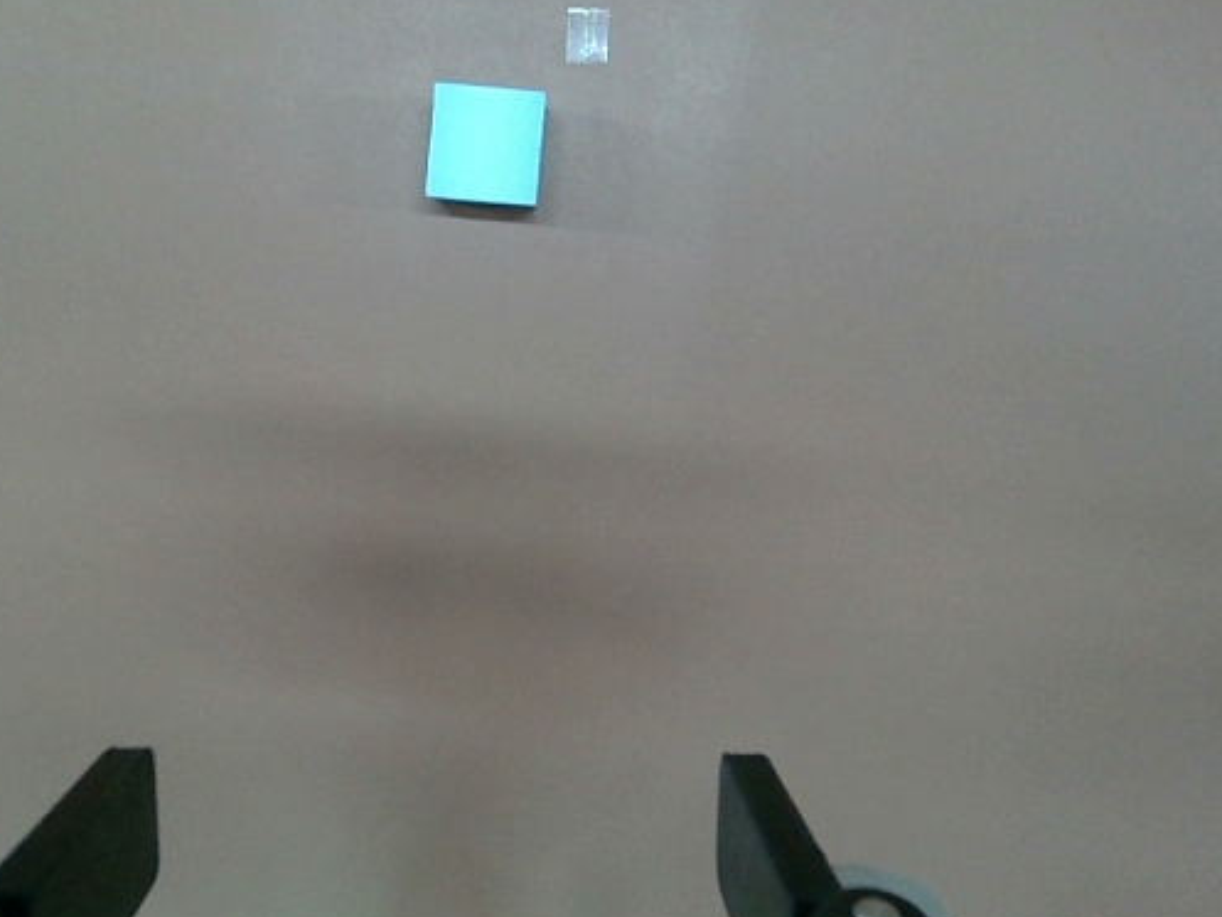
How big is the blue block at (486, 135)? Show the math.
Physical span ≈ 6.2 cm
Edges: (481, 203), (490, 86)
Span in the image = sqrt((490 - 481)^2 + (203 - 86)^2) = 117 px
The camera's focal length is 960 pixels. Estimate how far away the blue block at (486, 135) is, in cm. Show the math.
Distance from the camera = focal length * physical span / span in the image = 960 * 6.2 / 117 = 50.9 cm
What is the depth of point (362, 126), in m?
0.56
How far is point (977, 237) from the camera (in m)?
0.56
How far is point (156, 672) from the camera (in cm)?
63.1
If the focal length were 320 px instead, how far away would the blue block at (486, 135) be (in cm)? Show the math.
Distance from the camera = focal length * physical span / span in the image = 320 * 6.2 / 117 = 17.0 cm
